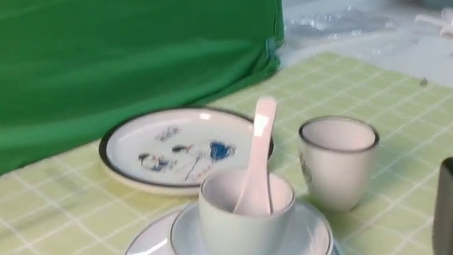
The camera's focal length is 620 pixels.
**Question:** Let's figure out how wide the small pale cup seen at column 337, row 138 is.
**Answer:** Just about 6.8 cm.

